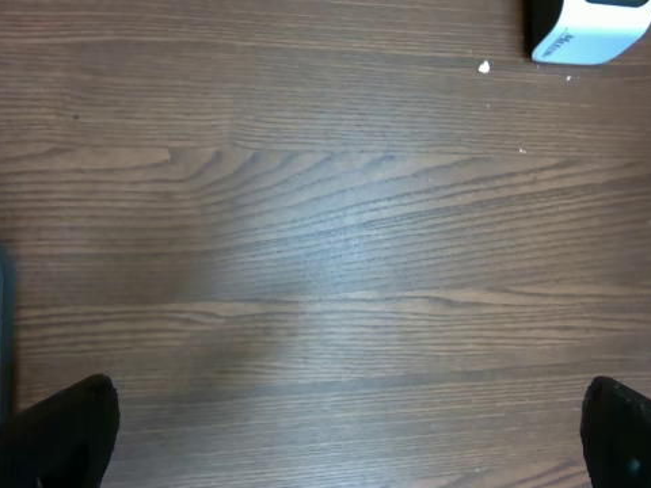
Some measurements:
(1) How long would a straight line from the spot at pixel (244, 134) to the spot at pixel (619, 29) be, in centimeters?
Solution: Straight line: 32.9 centimeters.
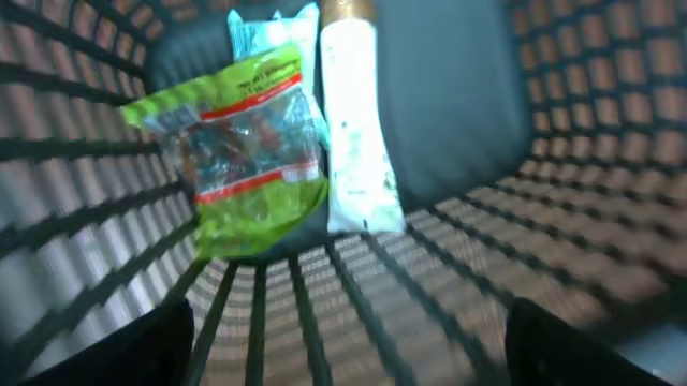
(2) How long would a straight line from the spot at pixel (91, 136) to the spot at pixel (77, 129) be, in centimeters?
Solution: Straight line: 1.0 centimeters.
